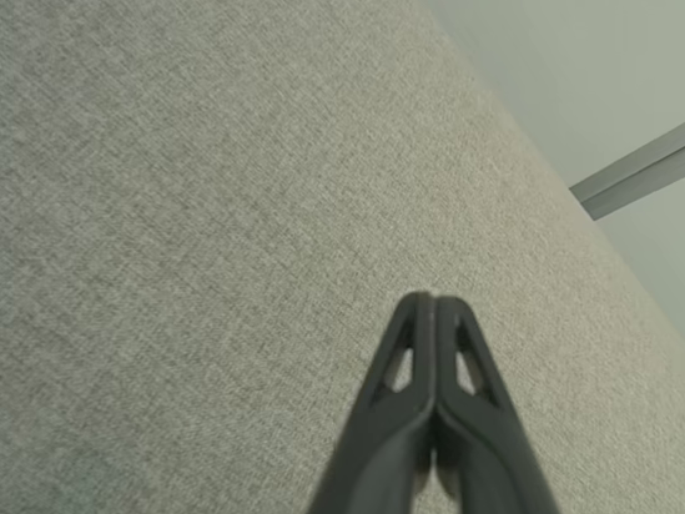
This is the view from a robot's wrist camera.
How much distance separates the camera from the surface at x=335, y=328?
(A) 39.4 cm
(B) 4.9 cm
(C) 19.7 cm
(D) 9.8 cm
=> (C)
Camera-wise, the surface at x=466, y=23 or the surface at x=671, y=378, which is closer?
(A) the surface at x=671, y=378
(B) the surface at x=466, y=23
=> (A)
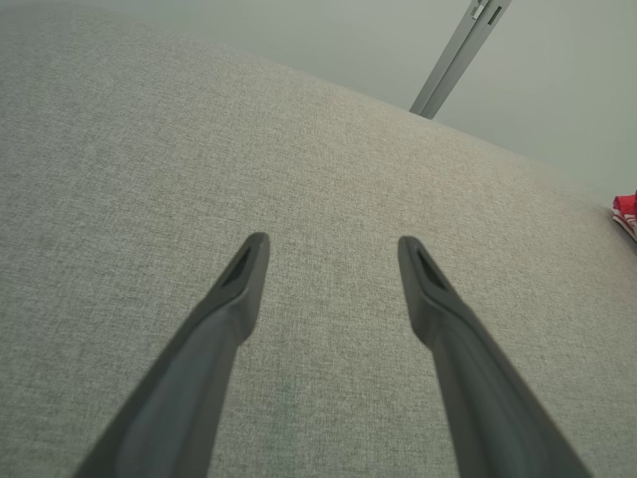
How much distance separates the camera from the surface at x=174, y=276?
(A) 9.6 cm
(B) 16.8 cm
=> (B)
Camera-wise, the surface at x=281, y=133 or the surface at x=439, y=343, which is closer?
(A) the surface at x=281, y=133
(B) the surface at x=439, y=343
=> (B)
